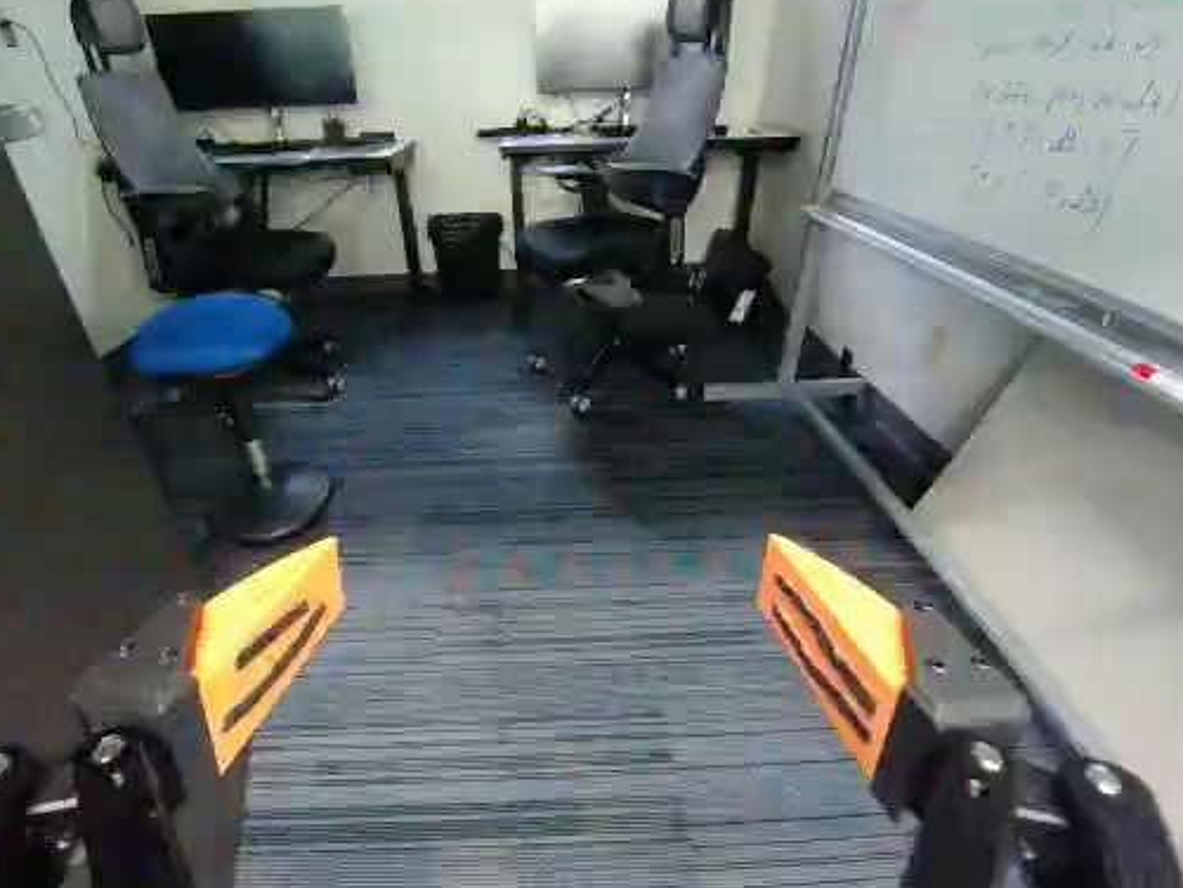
toward the monitor at (x=272, y=57), the camera-relative depth direction for the blue stool at (x=199, y=343): farther
The answer for where the blue stool at (x=199, y=343) is vertically in the image relative to the whiteboard at (x=1061, y=105) is down.
the depth move for the whiteboard at (x=1061, y=105) to reach the monitor at (x=272, y=57), relative to the camera, is farther
If the monitor at (x=272, y=57) were picked up and set down at the whiteboard at (x=1061, y=105), it would have traveled across the image to the right.
If the robot picked up the blue stool at (x=199, y=343), it would carry it to the whiteboard at (x=1061, y=105) by moving it to the right in the frame.
Sliding the blue stool at (x=199, y=343) over to the monitor at (x=272, y=57) would move it in the image in this vertical direction: up.
